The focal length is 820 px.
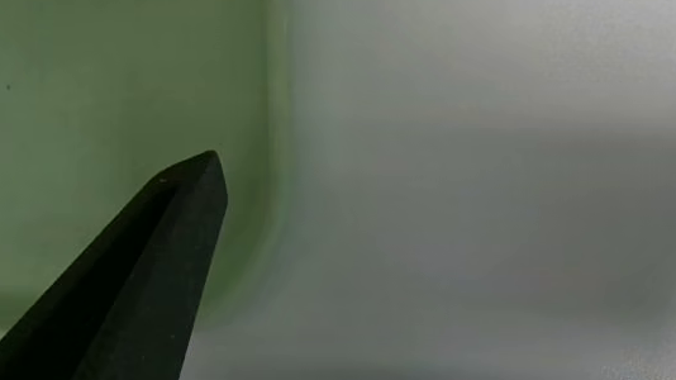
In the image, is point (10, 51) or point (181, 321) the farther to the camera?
point (10, 51)

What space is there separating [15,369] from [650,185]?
11.5 centimetres

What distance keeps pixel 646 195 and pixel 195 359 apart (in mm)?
98

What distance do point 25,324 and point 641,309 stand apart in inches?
4.46

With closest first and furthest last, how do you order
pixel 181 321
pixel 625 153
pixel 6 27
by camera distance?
1. pixel 181 321
2. pixel 625 153
3. pixel 6 27

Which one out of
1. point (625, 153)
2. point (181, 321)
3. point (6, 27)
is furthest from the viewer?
point (6, 27)

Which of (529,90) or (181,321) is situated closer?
(181,321)

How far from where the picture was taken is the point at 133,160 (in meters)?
0.174

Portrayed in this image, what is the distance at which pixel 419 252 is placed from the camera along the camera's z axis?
164 mm

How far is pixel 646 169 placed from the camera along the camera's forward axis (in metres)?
0.152

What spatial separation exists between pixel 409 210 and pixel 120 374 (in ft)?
0.286

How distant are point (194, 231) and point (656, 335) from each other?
0.095 m

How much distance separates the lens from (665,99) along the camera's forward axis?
0.491ft

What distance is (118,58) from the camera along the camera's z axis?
0.172 meters

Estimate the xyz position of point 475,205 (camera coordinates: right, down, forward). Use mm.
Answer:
(27, 3, 160)

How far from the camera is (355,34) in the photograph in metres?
0.162

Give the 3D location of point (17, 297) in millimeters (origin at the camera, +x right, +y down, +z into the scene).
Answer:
(-66, 23, 182)

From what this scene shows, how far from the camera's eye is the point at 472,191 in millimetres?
160

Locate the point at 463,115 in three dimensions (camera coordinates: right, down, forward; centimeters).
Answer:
(2.5, -1.4, 15.9)

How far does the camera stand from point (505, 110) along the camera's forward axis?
157 millimetres

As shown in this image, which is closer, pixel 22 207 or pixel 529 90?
pixel 529 90

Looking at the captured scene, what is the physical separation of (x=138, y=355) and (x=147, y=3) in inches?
3.83

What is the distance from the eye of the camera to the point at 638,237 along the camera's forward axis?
153 mm
